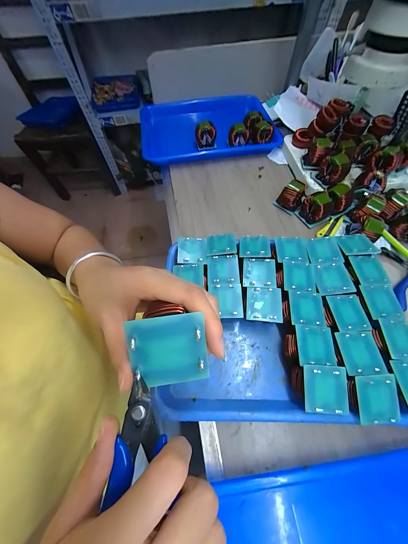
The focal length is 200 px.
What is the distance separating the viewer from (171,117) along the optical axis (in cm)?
55.8

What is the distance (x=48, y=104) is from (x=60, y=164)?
0.370 m

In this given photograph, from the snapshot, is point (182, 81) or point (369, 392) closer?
point (369, 392)

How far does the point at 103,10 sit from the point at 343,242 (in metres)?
1.271

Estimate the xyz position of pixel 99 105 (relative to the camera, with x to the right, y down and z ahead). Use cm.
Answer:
(-58.0, -92.1, 110.9)

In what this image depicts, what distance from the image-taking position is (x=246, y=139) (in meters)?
0.474

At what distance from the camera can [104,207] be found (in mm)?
1575

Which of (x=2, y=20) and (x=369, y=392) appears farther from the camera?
(x=2, y=20)

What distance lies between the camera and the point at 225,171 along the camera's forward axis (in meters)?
0.468

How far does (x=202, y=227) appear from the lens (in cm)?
40.4

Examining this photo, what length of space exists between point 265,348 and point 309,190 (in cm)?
32.4

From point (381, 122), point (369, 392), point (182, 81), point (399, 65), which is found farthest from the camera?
point (182, 81)

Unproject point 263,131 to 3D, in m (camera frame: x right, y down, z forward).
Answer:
(0.141, -0.330, 0.470)

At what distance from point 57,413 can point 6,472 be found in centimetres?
3.9

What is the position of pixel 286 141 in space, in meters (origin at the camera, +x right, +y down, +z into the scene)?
(0.198, -0.315, 0.484)

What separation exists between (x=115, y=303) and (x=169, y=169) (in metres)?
0.414

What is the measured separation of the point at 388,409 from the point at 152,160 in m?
0.555

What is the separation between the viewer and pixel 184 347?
122mm

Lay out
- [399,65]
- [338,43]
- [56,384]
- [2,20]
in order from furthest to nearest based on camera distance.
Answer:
[2,20] > [338,43] > [399,65] > [56,384]

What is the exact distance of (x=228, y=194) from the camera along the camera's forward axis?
0.431 m

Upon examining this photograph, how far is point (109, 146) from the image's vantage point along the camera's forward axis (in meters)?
1.256

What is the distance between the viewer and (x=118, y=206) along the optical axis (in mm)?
1567
